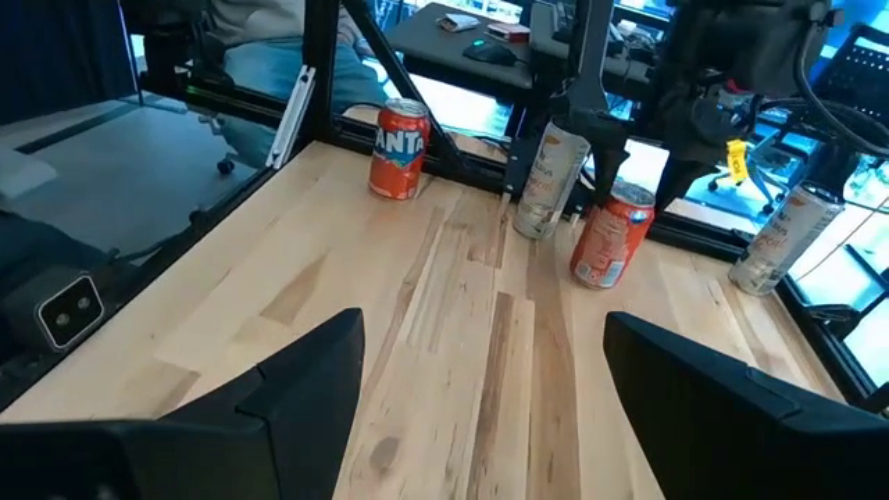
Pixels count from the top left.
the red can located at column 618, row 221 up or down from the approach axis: down
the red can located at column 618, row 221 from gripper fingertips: 42.3 cm
